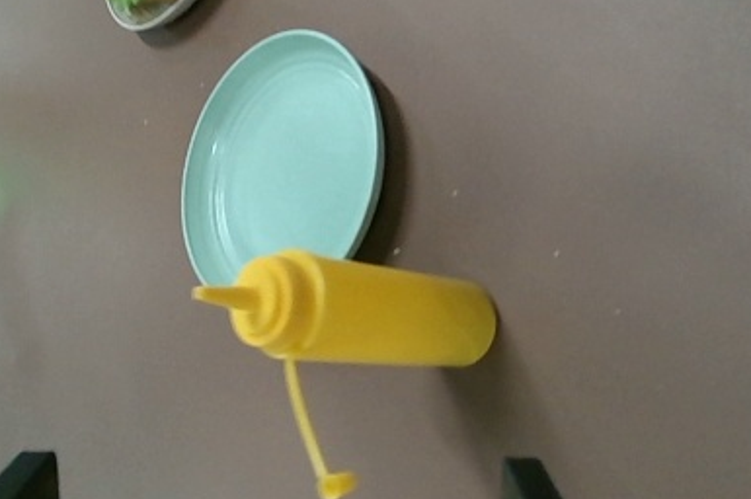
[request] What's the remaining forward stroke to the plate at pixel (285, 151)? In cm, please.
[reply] Roughly 38.3 cm.
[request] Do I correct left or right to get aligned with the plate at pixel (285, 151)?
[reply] Left.
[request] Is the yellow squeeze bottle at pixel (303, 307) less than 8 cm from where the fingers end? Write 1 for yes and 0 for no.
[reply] 0
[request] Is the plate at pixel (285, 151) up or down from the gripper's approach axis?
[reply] Up.
